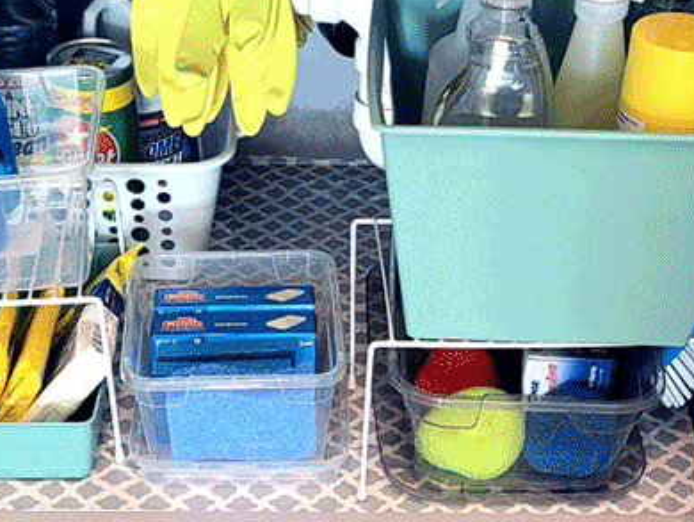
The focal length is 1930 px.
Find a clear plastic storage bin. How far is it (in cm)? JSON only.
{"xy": [545, 428], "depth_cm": 169.9}
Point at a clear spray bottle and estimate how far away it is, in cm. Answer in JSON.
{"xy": [500, 27], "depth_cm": 156.1}
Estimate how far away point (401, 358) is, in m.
1.743
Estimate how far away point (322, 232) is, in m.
2.017
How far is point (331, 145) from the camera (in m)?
2.155
